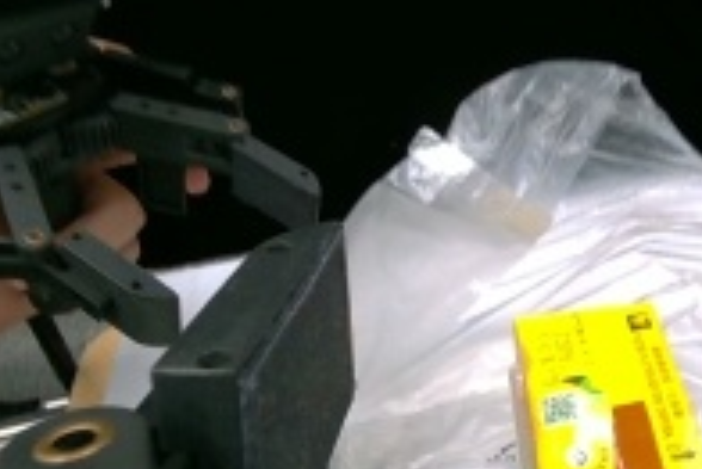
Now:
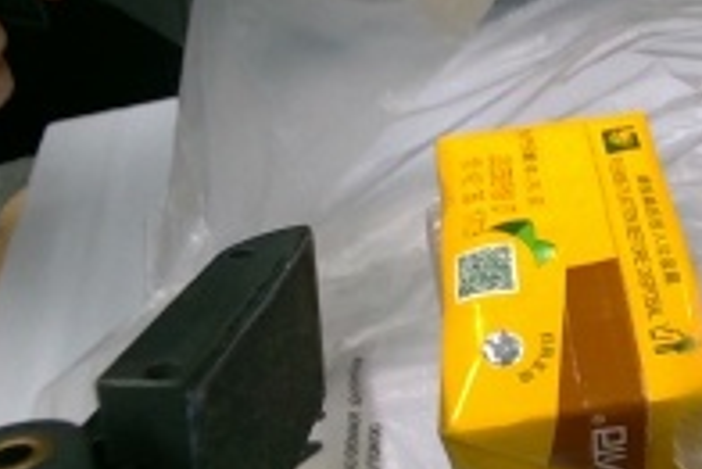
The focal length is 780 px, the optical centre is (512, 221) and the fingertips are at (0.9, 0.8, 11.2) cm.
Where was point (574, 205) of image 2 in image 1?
[613, 366]
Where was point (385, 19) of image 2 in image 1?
[482, 234]
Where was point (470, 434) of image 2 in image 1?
out of view
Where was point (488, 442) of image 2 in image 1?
out of view
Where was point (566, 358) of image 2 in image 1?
[616, 462]
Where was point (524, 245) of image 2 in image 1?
[584, 392]
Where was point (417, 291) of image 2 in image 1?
[463, 426]
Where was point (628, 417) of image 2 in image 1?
out of view
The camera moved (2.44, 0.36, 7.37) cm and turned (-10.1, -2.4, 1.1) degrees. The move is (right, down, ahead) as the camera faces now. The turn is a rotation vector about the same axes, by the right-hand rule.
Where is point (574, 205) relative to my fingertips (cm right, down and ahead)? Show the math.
Same point in image 1: (613, 366)
Lens distortion: small
With the camera's turn undone = (613, 366) rotated by (10.1, 2.4, -1.1) degrees = (646, 225)
Disparity in x = 646 − 574 = 72 px
Pixels from centre = 646 − 512 = 134 px
Depth = (focal length × move right − pixels from centre × move ahead) / disparity = (780 × 2.44 − 134 × 7.37) / 72 = (1903.2 − 987.58) / 72 = 915.62 / 72 = 12.7 cm
Right of the camera = (x − centre x) × depth / focal length = (574 − 512) × 12.7 / 780 = 1.0 cm
Down from the camera = (y − centre y) × depth / focal length = (205 − 221) × 12.7 / 780 = -0.3 cm
Offset = (right, down, depth) − fingertips = (1.0, -0.3, 12.7) − (0.9, 0.8, 11.2) = (0.1, -1.1, 1.5) cm
Between the fingers? no
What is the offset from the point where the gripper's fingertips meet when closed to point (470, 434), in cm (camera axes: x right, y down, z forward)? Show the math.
Same point in image 1: out of view, so can't triangulate
Estimated depth ≈ 10.4 cm
Right of the camera = (x − centre x) × depth / focal length = (470 − 512) × 10.4 / 780 = -0.6 cm
Down from the camera = (y − centre y) × depth / focal length = (434 − 221) × 10.4 / 780 = 2.8 cm
Offset = (right, down, depth) − fingertips = (-0.6, 2.8, 10.4) − (0.9, 0.8, 11.2) = (-1.5, 2.0, -0.8) cm
Between the fingers? maybe
